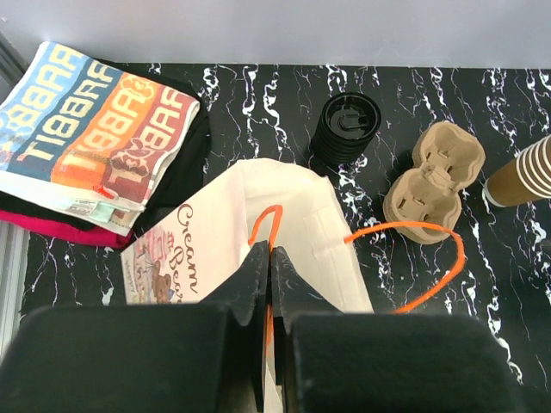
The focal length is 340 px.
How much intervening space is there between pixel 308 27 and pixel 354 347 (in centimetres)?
61.3

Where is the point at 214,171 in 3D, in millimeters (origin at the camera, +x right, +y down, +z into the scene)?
(-102, -63, 554)

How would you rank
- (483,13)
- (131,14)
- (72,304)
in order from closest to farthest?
1. (72,304)
2. (131,14)
3. (483,13)

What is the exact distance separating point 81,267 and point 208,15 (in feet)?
1.391

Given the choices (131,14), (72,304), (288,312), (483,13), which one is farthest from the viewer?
(483,13)

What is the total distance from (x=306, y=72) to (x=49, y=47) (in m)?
0.429

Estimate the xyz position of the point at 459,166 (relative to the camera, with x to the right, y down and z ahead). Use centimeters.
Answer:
(31.3, -7.4, 57.1)

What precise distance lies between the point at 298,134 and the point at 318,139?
56mm

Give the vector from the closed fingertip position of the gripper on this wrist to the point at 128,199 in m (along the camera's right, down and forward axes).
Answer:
(-0.208, -0.034, 0.325)

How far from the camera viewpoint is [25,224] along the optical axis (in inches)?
18.48

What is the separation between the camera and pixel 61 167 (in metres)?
0.447

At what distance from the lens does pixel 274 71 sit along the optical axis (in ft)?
2.056

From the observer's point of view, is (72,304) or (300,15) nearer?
(72,304)

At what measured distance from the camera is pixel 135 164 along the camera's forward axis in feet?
1.539

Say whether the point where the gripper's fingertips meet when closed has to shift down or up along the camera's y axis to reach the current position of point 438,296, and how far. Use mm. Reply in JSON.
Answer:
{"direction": "down", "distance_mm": 122}

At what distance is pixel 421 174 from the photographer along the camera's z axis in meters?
0.536

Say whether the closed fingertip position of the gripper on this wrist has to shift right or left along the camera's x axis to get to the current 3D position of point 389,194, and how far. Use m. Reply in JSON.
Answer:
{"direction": "right", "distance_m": 0.176}

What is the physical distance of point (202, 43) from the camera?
22.34 inches

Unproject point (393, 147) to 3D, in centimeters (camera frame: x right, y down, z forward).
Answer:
(21.5, -11.4, 61.4)

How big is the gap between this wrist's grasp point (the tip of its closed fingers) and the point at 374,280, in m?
0.428

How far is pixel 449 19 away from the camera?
56.9 cm

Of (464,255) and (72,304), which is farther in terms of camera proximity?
(464,255)

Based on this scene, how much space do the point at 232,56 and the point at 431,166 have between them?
1.297 ft

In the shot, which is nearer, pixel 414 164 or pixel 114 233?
pixel 114 233

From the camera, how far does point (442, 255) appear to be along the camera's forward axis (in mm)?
564

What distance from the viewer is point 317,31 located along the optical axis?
0.567 m

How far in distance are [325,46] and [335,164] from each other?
0.216 metres
